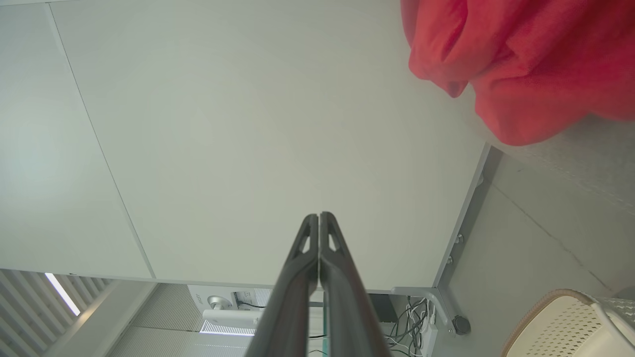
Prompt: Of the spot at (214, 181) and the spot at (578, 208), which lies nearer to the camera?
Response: the spot at (578, 208)

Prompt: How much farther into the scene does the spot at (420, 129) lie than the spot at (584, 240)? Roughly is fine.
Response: 213 mm

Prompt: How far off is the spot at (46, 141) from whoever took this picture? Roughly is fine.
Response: 716 mm

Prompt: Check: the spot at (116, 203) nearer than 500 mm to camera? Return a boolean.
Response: false

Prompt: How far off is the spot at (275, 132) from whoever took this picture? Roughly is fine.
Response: 703 mm

